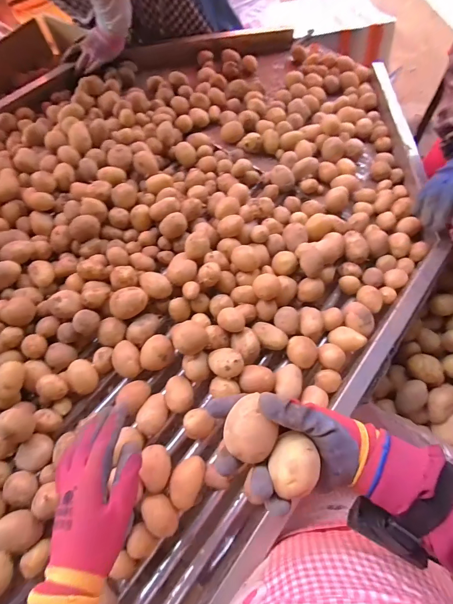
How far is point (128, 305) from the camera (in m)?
0.504
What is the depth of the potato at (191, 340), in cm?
48.7
